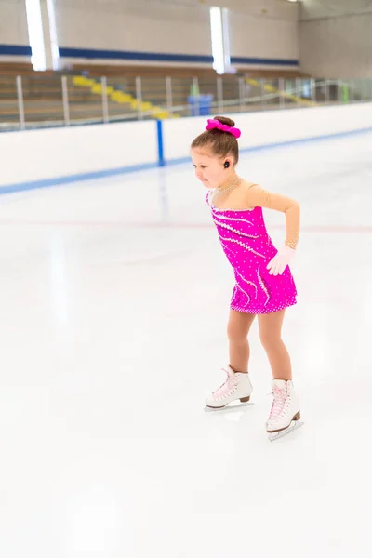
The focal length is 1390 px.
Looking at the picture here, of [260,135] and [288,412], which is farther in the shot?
[260,135]

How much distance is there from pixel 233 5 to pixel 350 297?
3289cm

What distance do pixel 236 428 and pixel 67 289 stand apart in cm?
318

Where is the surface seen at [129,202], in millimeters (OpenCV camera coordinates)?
(-526, -717, 13018)

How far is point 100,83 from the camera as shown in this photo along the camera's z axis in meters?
18.5

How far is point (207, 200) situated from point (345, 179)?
39.1ft

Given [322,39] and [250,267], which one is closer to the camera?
[250,267]

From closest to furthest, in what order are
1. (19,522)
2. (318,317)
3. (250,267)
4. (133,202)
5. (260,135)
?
(19,522) → (250,267) → (318,317) → (133,202) → (260,135)

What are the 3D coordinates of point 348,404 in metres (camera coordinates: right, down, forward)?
(0.46, 0.35, 3.92)

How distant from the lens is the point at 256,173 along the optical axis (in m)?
16.8

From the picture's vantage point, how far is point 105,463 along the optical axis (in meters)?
3.32

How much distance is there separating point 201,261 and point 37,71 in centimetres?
2242

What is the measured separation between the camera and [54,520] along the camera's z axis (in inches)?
112

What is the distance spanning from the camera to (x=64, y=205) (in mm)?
12720

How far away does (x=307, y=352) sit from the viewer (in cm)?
478

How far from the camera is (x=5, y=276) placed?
7441mm

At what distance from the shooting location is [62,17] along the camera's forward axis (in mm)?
30713

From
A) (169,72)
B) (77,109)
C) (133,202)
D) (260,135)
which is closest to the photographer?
(133,202)

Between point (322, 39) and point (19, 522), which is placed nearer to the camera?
point (19, 522)

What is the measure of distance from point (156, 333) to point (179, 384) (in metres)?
1.03

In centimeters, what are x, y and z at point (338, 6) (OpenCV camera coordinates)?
(474, -847, 4342)

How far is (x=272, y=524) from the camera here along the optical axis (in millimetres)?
2748

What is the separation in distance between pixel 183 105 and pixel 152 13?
47.1 ft
